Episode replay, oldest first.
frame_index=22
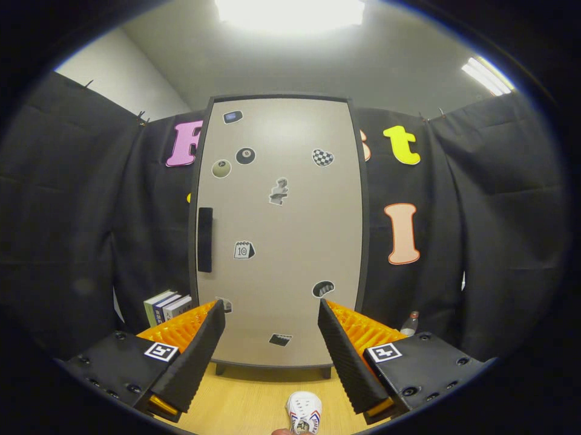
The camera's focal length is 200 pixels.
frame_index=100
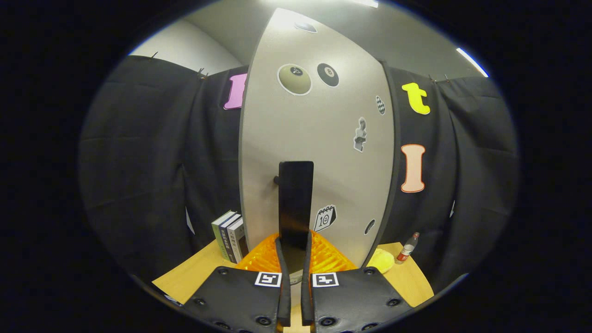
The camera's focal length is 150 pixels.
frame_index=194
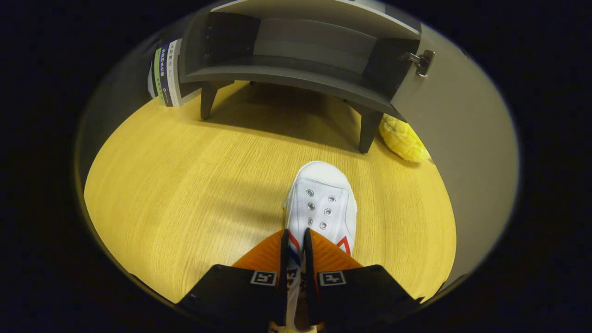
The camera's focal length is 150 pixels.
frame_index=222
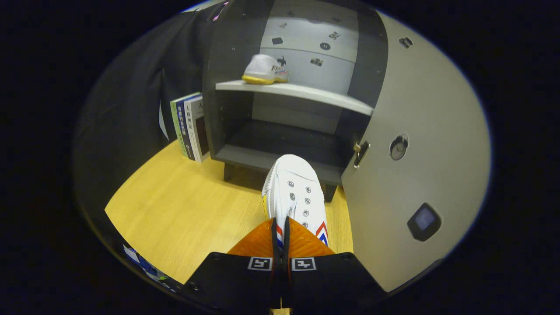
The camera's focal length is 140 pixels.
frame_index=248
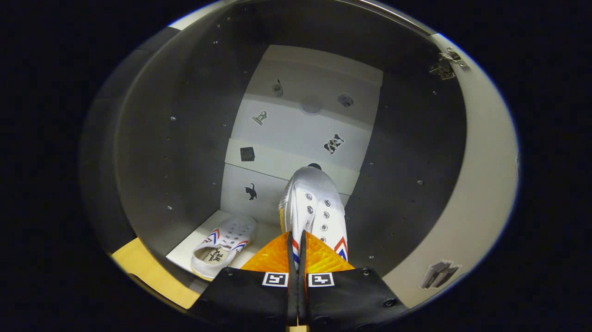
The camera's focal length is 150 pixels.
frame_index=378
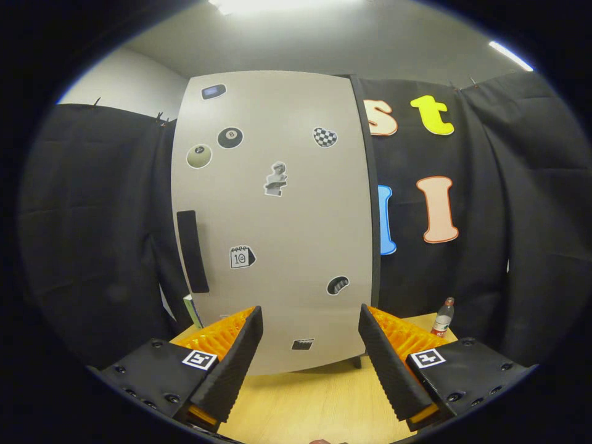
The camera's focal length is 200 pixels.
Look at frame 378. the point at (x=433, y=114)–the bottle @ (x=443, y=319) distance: 1.007 m
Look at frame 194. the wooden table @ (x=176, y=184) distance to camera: 0.173 m
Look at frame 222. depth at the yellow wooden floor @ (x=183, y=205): 0.335 m
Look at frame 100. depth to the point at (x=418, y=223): 0.243 m
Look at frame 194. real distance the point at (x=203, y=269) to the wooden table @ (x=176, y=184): 0.145 m
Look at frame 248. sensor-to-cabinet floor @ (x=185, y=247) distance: 0.200 m
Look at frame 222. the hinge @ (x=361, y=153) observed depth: 0.260 m
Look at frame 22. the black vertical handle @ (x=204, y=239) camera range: 0.374 m
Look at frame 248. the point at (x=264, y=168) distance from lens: 0.369 m
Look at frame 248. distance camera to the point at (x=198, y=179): 0.257 m
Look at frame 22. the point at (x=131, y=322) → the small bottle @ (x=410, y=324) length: 1.382 m
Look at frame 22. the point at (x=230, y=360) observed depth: 0.385 m
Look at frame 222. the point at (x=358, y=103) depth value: 0.227 m
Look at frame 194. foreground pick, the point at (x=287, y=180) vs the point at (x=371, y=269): The point at (x=371, y=269)
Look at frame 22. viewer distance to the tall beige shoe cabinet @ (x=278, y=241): 0.389 m
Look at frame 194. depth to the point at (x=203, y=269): 0.114 m
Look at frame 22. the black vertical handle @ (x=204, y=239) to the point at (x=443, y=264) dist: 0.974 m
